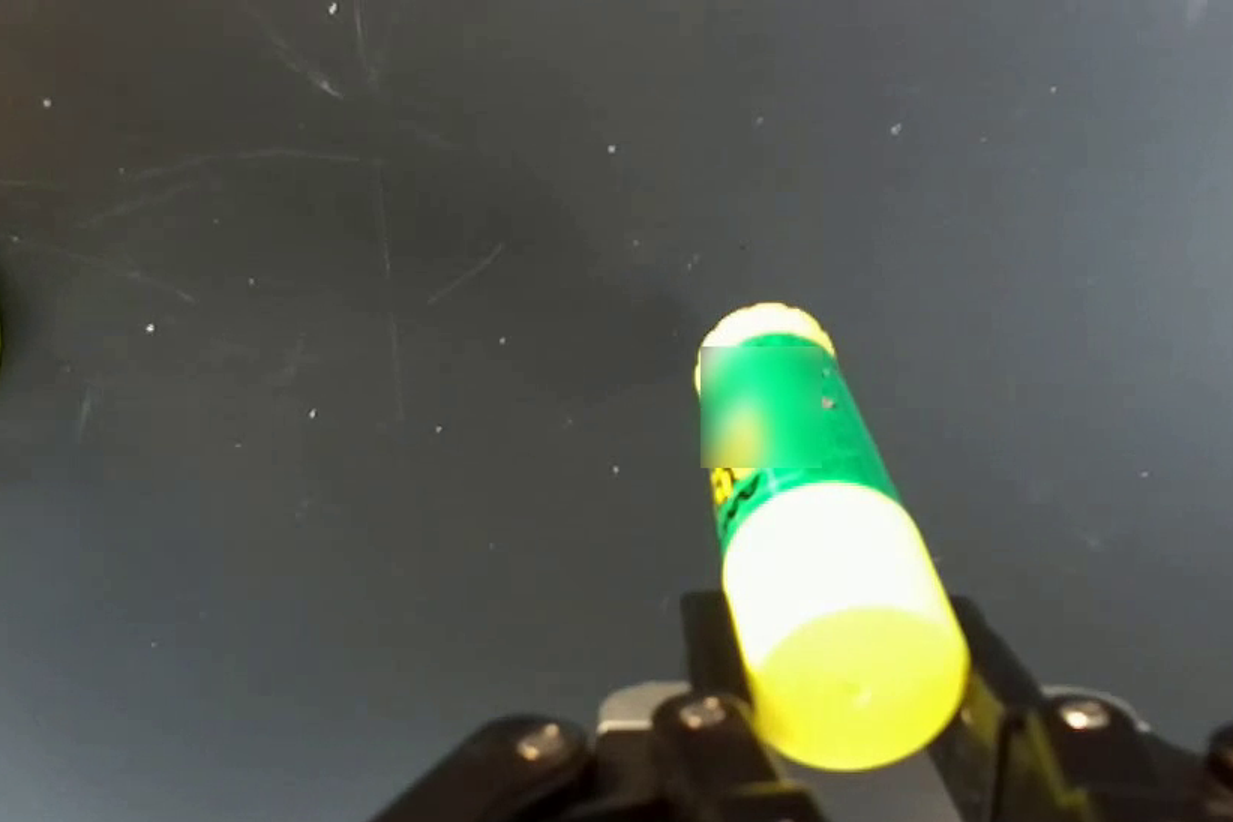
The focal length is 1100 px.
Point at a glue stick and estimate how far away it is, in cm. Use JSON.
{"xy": [834, 548], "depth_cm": 15.1}
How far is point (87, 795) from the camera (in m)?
0.374
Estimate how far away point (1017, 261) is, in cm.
28.7
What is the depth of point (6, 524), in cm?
31.7
